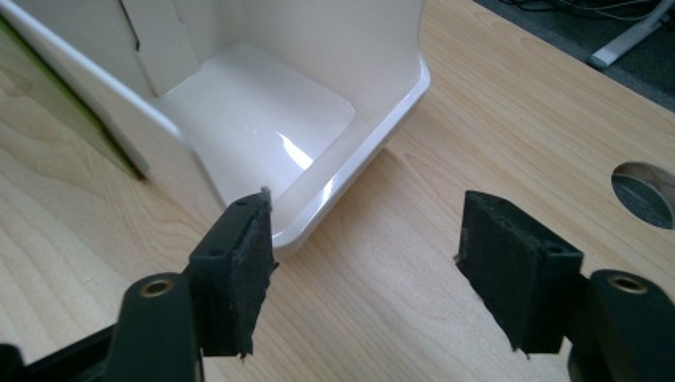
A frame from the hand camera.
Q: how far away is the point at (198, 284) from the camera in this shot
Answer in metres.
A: The point at (198, 284) sits about 0.07 m away.
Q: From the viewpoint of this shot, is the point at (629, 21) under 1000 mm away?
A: No
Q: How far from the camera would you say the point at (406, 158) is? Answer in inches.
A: I'd say 9 in.
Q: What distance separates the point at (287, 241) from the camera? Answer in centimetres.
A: I'd estimate 14 cm.
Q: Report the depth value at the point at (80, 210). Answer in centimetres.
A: 19 cm, roughly.
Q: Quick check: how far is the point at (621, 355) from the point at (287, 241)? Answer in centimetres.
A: I get 10 cm.
